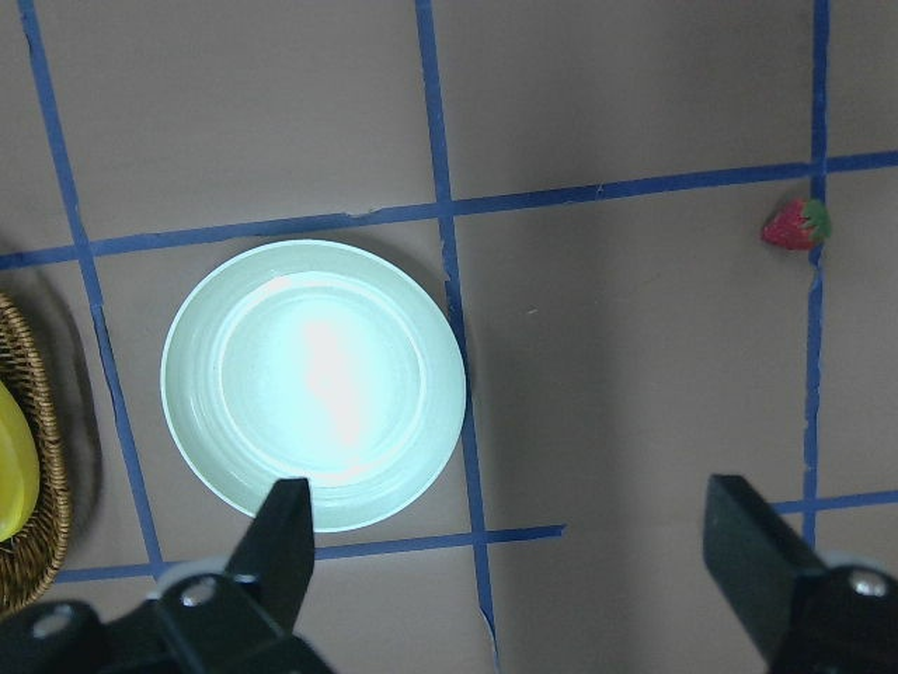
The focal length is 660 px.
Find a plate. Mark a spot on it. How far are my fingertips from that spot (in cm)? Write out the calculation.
Where the fingertips would meet: at (507, 494), depth: about 15.9 cm
Plate: at (313, 361), depth: about 44.0 cm
Ahead = object depth - fingertip depth = 44.0 - 15.9 = 28.1 cm
Right of the fingertips: about -11.0 cm
Down from the fingertips: about -2.1 cm
Total distance = sqrt(ahead^2 + right^2 + down^2) = sqrt(28.1^2 + (-11.0)^2 + (-2.1)^2) = 30.2 cm
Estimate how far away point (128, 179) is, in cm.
41.8
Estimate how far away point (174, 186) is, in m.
0.419
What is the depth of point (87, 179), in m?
0.418
